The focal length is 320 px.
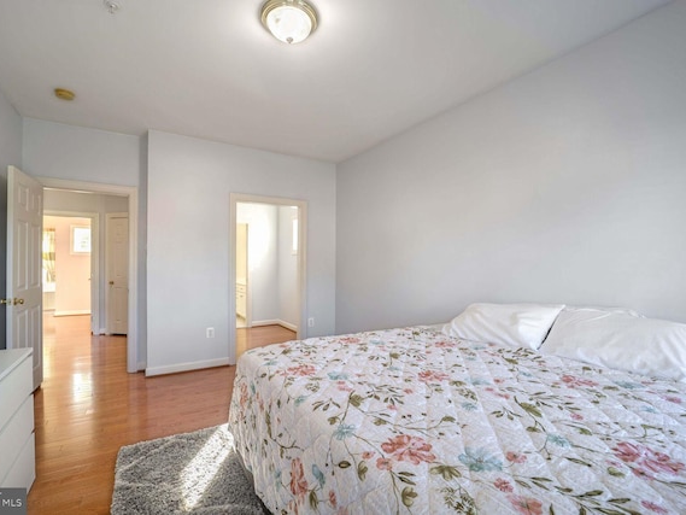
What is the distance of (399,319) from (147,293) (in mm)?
2665

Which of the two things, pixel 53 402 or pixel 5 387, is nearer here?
pixel 5 387

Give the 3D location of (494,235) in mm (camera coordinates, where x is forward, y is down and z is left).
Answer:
(2540, -169, -1181)

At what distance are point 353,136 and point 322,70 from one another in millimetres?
1278

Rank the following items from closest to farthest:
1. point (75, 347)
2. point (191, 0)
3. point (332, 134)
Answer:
point (191, 0), point (332, 134), point (75, 347)

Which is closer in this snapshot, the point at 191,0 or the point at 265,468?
the point at 265,468

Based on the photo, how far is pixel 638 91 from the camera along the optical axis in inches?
73.1

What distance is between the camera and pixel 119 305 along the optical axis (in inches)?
205

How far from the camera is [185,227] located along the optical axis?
344 cm

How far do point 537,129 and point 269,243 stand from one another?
16.0 feet

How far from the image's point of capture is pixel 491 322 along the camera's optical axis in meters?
2.08

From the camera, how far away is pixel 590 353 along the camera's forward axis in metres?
1.61

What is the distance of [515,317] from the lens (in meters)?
2.01

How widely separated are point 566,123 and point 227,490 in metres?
2.98

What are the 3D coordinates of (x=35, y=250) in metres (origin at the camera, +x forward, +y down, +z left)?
(2.90, -0.07, 2.95)

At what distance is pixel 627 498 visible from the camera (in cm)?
69

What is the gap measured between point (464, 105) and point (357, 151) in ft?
4.91

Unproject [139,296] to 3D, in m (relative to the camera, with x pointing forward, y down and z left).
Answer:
(3.42, 0.43, 2.27)

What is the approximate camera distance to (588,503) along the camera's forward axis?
68 centimetres

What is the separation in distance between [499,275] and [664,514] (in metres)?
1.97

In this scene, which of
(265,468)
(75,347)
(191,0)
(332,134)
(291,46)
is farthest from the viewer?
(75,347)

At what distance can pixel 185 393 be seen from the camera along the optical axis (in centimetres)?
286

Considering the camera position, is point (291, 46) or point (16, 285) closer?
point (291, 46)
